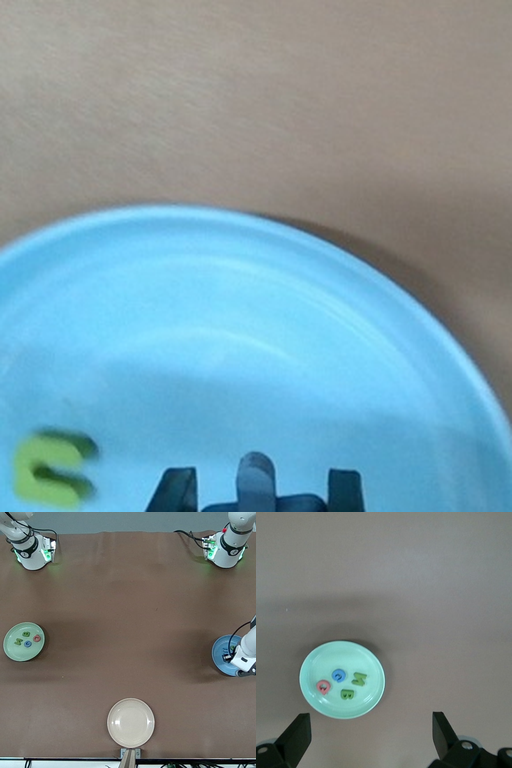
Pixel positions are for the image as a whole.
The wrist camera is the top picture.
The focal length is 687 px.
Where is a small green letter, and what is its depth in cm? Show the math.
Position in the image: (55, 465)
Opposite edges: (51, 506), (55, 431)
Size in pixels = √((55 - 51)² + (506 - 431)²) = 75 px
Physical size ≈ 2.4 cm
Distance = focal length · physical size / size in pixels = 687 · 2.4 / 75 = 22.0 cm
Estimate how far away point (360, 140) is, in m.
0.201
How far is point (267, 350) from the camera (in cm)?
21.0
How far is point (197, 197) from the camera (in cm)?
20.9
